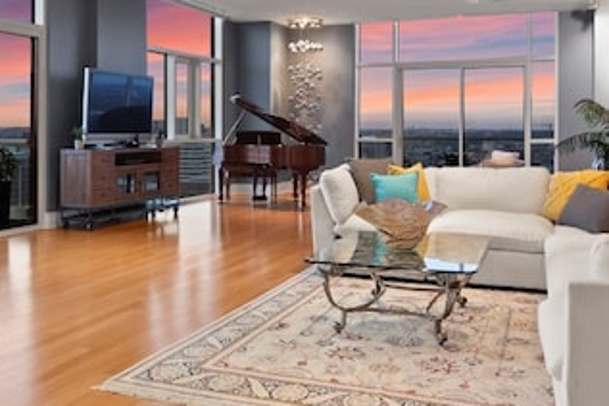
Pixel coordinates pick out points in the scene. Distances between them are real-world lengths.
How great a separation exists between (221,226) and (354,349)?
178 inches

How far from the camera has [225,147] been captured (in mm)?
9905

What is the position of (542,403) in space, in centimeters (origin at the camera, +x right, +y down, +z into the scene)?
(99, 82, 294)

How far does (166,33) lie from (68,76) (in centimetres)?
243

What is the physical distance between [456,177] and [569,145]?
2217mm

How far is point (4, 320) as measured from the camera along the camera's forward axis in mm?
4118

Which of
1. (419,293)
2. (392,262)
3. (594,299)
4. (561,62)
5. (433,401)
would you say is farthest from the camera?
(561,62)

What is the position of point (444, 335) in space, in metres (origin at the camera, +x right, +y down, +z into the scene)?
(0.74, 0.69, 3.69)

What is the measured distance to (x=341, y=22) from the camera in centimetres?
1163

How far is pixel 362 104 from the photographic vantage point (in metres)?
12.3

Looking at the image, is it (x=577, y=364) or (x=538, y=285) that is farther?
(x=538, y=285)

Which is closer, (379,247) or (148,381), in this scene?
(148,381)

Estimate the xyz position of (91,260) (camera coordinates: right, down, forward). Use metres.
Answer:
(-1.83, 0.48, 5.90)

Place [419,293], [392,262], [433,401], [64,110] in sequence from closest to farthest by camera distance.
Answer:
[433,401] < [392,262] < [419,293] < [64,110]

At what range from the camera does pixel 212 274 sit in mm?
5380

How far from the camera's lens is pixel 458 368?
10.9 ft

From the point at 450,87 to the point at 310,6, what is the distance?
121 inches

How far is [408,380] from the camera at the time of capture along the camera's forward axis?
10.5ft

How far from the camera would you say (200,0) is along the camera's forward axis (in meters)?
9.75

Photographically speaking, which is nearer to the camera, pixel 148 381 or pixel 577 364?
pixel 577 364

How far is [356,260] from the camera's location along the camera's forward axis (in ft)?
12.2

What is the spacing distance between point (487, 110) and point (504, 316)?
7977mm

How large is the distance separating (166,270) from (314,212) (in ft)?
4.19
